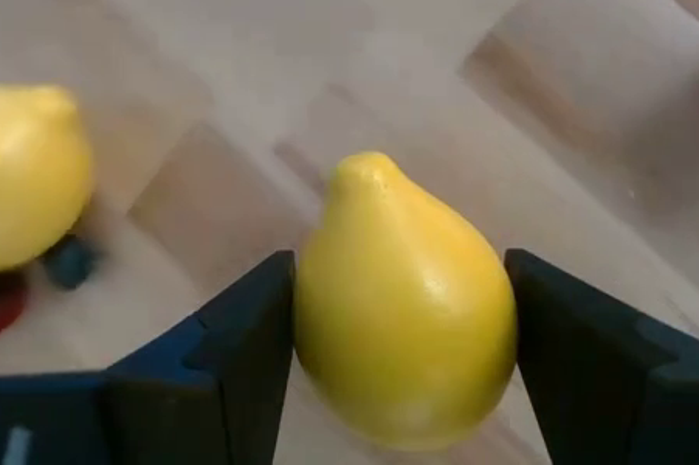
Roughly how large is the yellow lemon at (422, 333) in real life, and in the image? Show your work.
Real size ≈ 4.4 cm
Edges: (306, 241), (500, 396)
Apparent size = √((500 - 306)² + (396 - 241)²) = 248 px
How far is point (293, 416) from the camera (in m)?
0.144
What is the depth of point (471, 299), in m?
0.084
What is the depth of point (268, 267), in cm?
9.7
